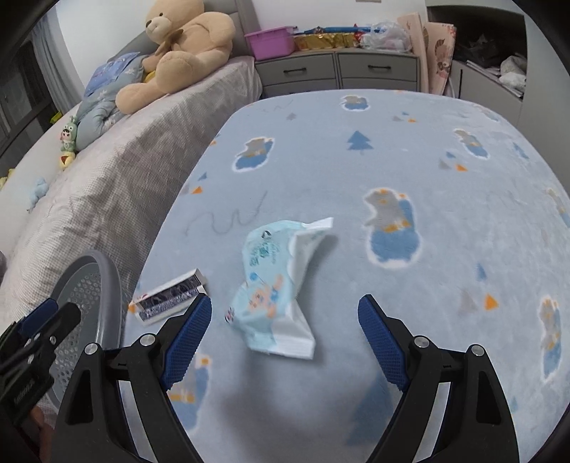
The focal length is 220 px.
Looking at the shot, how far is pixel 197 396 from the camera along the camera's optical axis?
0.413 feet

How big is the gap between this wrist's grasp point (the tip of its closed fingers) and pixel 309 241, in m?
0.048

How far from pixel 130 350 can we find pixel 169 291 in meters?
0.119

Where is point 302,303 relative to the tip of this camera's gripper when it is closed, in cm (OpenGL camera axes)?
(1.1, -1.1, -2.8)

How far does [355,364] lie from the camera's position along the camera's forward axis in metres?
0.123

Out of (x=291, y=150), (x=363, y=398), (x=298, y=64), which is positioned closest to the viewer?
(x=363, y=398)

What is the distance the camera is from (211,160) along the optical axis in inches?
12.27

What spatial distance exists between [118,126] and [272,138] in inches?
35.61

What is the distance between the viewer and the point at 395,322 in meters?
0.084

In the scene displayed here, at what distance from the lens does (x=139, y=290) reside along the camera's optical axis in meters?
0.196

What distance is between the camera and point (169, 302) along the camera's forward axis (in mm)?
171

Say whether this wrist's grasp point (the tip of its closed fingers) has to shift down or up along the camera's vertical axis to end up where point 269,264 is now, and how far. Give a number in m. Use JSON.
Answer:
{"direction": "up", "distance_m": 0.019}

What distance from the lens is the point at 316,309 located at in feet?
0.499

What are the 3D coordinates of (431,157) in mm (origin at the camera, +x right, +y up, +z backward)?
(186, 102, -218)

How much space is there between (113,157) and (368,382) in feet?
2.042

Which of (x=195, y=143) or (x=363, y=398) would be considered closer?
(x=363, y=398)

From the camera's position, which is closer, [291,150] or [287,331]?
[287,331]

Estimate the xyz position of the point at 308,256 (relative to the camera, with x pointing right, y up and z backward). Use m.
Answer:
(0.016, -0.013, -0.156)

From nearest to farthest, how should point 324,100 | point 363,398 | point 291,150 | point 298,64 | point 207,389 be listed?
point 363,398
point 207,389
point 291,150
point 324,100
point 298,64

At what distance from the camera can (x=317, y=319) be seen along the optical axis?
0.148 meters

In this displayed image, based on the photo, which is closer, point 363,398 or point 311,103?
point 363,398

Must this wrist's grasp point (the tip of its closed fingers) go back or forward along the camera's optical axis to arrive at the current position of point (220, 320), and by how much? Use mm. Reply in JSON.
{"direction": "forward", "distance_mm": 32}

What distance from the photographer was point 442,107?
30.1 centimetres

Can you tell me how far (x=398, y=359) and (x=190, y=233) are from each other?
0.225 meters

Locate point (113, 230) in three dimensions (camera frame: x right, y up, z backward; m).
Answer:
(-0.402, 0.020, -0.397)

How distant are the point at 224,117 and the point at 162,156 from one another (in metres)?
0.376

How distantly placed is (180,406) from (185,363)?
0.331 feet
